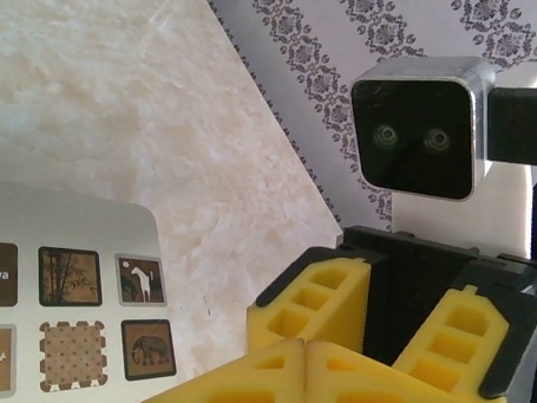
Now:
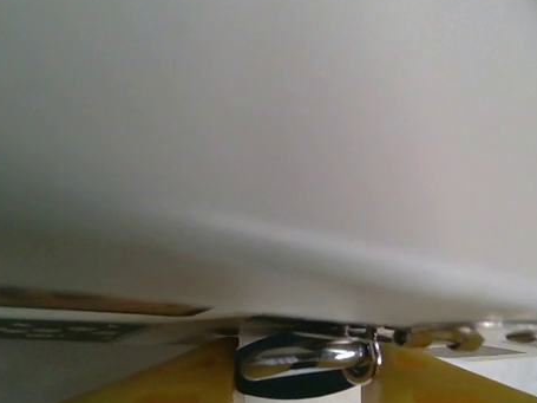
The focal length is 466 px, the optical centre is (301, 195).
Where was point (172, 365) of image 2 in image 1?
on the gripper
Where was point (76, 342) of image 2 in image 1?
out of view
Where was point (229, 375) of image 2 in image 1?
on the gripper
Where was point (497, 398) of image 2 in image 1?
on the gripper
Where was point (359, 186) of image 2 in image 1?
out of view
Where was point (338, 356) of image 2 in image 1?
out of view
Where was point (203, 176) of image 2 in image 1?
out of view
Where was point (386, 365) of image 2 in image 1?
on the gripper
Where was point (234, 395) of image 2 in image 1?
on the gripper
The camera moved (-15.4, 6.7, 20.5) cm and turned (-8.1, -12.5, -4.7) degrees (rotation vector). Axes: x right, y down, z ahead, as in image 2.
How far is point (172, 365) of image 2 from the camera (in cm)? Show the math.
Same point in image 1: it moves with the camera, so can't triangulate
Depth ≈ 7.8 cm
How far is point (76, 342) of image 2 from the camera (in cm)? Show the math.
Same point in image 1: out of view, so can't triangulate
Depth ≈ 9.2 cm
